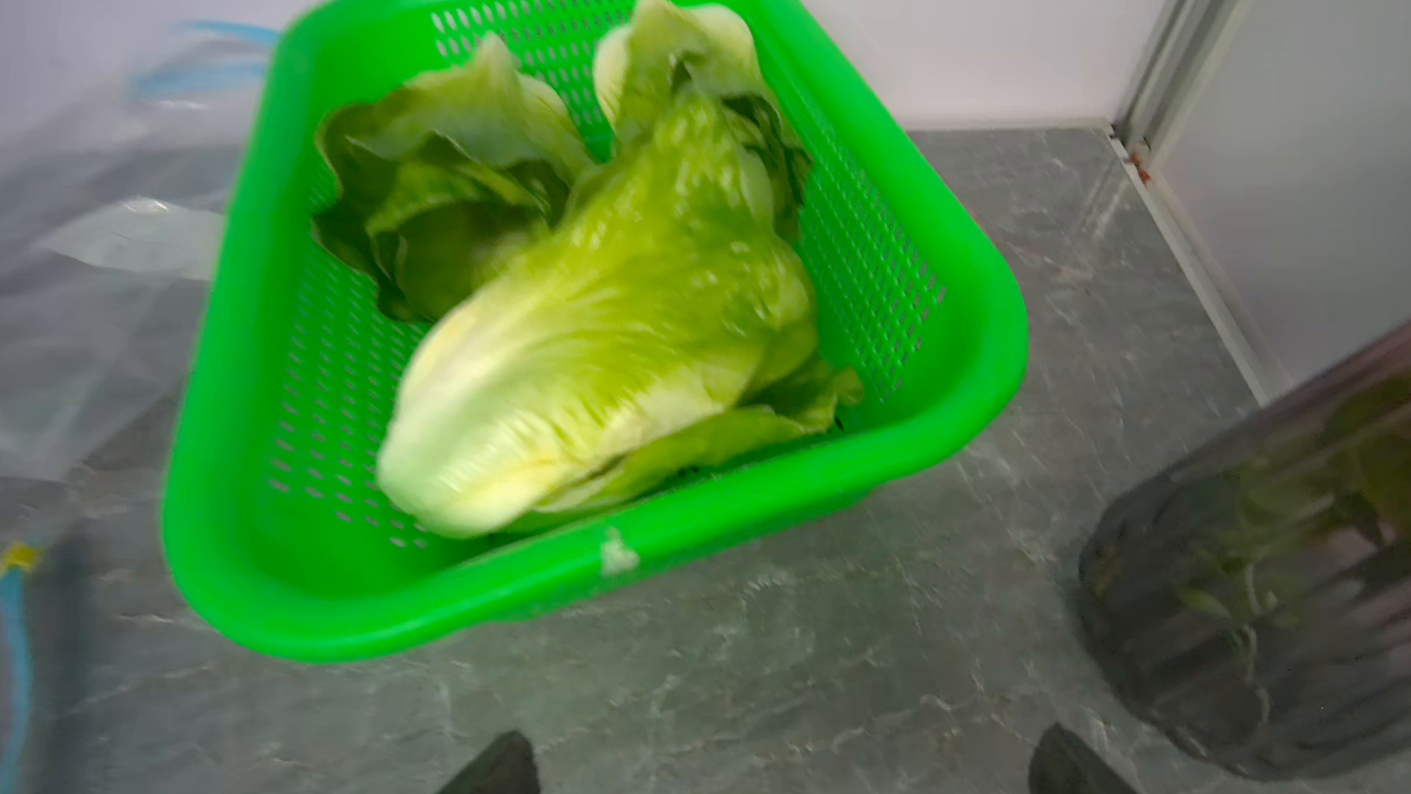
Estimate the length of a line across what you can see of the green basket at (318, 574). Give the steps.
Actual size ≈ 26.8 cm
Edge pixels: (187, 394), (909, 140)
Size in pixels = sqrt((909 - 187)^2 + (394 - 140)^2) = 765 px
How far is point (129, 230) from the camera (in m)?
0.382
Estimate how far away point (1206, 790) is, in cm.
20.8
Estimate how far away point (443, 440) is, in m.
0.197
